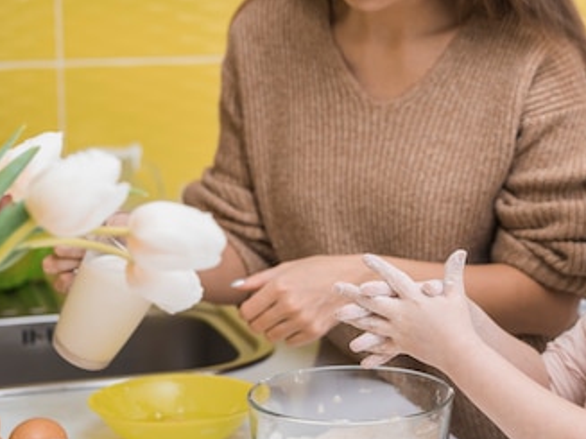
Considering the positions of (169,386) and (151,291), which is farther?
(169,386)

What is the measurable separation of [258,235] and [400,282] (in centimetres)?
55

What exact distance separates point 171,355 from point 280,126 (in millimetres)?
496

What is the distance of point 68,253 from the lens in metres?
1.61

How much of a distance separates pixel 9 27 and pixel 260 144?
0.69m

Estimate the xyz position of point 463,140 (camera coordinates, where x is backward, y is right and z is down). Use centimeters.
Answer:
(-166, 20, -9)

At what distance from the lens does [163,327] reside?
2.14m

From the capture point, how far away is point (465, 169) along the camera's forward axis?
166 centimetres

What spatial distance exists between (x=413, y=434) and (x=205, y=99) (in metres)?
1.21

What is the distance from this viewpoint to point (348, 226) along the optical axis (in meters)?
1.72

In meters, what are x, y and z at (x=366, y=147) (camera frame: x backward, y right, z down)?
(-1.71, 0.09, -0.09)

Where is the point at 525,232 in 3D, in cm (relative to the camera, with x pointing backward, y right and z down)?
(-165, 27, 1)

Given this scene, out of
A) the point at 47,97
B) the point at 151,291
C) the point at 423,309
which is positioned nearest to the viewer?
the point at 151,291

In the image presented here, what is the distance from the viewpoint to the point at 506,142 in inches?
64.8

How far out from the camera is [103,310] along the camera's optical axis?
1.39 meters

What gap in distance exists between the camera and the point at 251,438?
1357 mm

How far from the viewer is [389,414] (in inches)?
56.4

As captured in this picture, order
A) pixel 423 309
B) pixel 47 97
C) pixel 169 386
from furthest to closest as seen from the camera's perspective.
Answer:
pixel 47 97 → pixel 169 386 → pixel 423 309

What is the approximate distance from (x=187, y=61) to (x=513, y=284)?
921 millimetres

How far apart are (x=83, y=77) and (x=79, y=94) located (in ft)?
0.09

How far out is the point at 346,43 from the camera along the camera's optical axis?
1.78 meters

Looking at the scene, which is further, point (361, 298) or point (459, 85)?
point (459, 85)

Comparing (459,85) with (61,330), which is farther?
(459,85)
